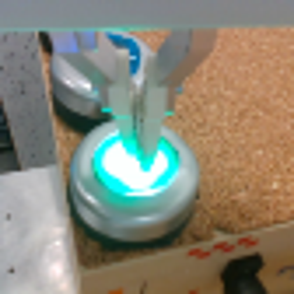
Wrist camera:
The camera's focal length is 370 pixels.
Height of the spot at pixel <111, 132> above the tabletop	3.9 centimeters
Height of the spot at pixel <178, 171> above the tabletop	3.8 centimeters
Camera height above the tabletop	19.1 centimeters
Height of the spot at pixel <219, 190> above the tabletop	0.0 centimeters
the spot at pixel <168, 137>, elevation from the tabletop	3.7 centimeters
